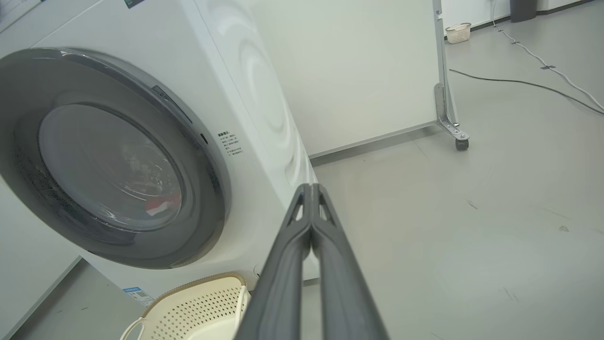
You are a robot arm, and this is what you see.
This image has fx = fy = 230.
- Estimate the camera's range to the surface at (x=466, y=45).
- It's about 2.03 m away.
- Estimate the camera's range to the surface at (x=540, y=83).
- It's about 1.07 m away.
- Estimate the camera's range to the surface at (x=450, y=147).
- It's about 0.92 m away.
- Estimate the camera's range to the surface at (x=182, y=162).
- It's about 0.42 m away.
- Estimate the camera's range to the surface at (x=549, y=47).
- It's about 1.37 m away.
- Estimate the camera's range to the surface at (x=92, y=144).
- It's about 0.48 m away.
